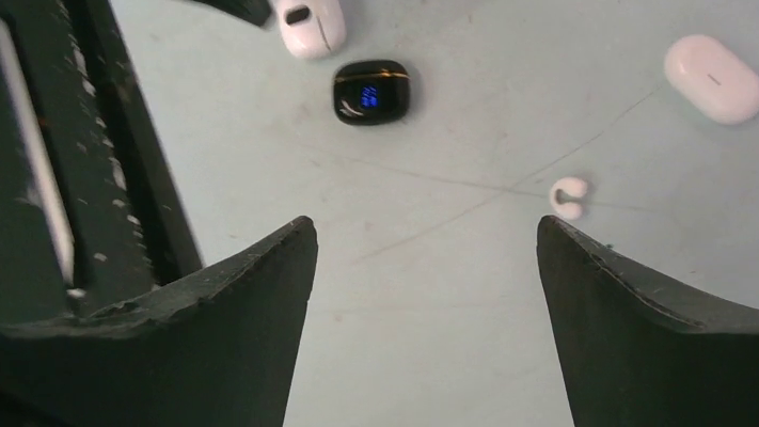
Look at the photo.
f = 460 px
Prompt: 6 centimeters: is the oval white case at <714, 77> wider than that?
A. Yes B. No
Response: B

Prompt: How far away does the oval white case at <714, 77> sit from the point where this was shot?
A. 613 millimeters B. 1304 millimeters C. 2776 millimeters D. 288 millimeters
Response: D

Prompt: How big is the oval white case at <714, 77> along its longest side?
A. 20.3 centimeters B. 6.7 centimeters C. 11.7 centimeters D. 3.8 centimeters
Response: B

